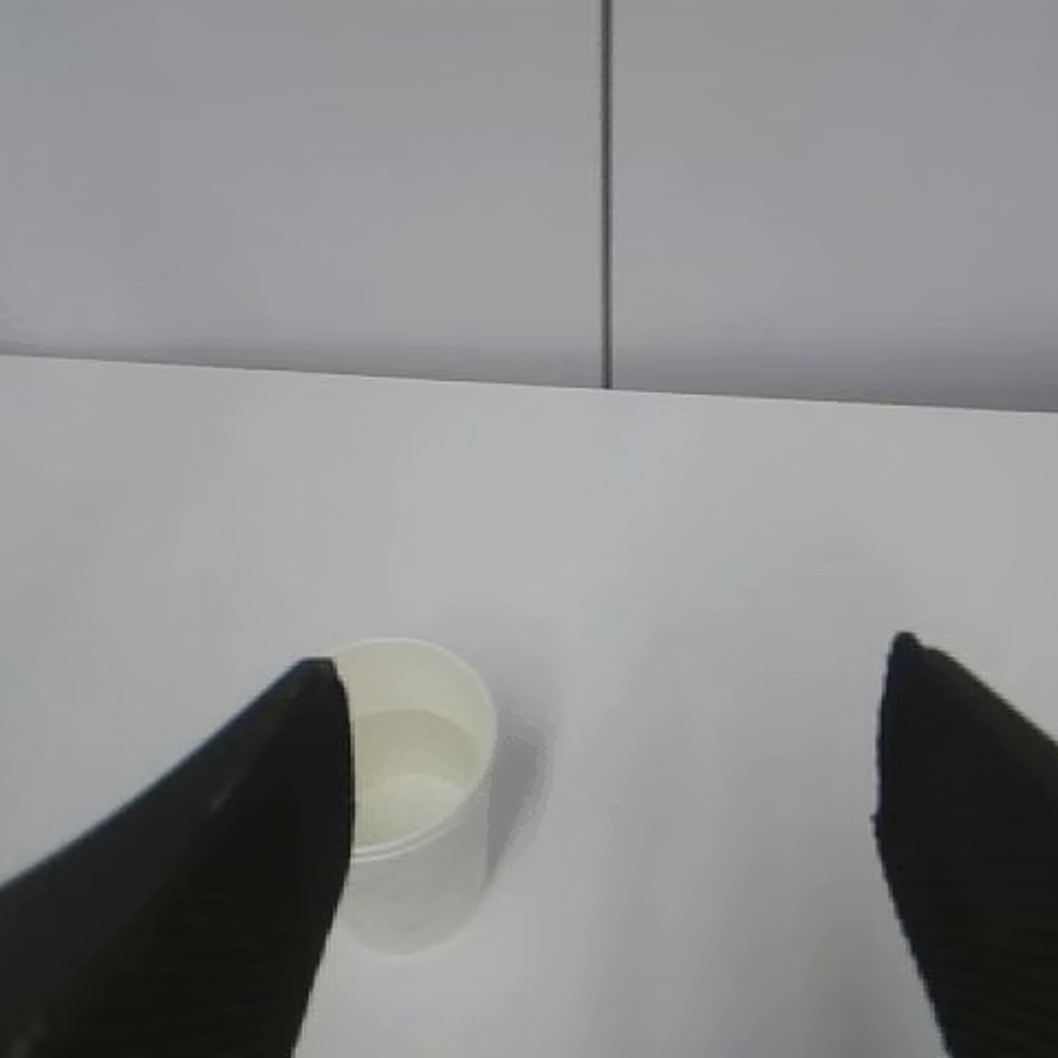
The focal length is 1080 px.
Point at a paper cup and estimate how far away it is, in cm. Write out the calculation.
Position in the image: (415, 790)
Edges: (413, 642), (429, 946)
Span in the image = √((429 - 413)² + (946 - 642)²) = 304 px
Physical span ≈ 10.3 cm
Distance = focal length × physical span / span in the image = 1080 × 10.3 / 304 = 36.6 cm
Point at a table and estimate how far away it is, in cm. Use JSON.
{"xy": [796, 532], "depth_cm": 50.3}
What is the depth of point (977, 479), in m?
0.526
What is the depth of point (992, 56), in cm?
46.4
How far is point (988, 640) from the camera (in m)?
0.453
